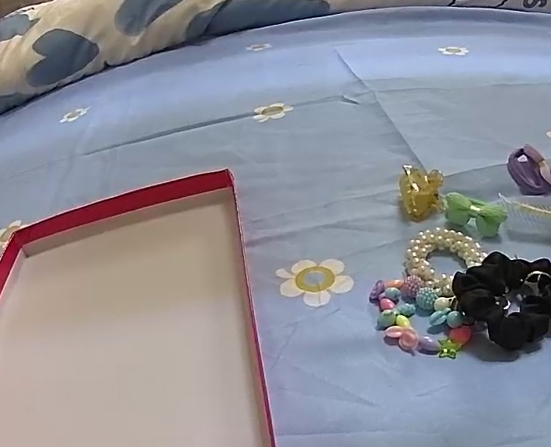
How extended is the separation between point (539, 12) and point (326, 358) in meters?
1.024

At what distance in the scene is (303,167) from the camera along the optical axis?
442 millimetres

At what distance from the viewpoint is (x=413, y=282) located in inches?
11.12

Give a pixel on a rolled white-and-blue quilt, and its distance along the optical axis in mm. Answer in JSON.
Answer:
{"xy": [249, 5], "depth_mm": 880}

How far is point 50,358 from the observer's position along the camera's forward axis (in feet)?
0.966

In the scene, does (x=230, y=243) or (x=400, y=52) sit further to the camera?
(x=400, y=52)

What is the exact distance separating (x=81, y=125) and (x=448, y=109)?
0.498 metres

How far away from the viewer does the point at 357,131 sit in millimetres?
487

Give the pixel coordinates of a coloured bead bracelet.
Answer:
[416,317]

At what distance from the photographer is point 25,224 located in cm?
46.4

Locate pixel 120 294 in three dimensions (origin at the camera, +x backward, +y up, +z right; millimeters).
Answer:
(-338, -47, -115)

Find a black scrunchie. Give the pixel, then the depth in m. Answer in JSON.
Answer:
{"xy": [517, 296], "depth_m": 0.261}

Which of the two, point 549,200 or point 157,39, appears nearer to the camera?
point 549,200

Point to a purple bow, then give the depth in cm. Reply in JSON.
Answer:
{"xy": [533, 169], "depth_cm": 37.3}

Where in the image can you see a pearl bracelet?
[441, 243]

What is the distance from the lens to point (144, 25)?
87.9 cm

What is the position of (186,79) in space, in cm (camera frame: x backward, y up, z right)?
(-73.2, 23.1, -14.5)

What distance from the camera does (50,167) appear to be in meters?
0.566

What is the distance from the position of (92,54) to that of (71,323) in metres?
0.719

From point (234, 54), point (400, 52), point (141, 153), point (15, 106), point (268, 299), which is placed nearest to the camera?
point (268, 299)

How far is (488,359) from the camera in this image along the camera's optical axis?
0.759 ft

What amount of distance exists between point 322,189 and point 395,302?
149 millimetres
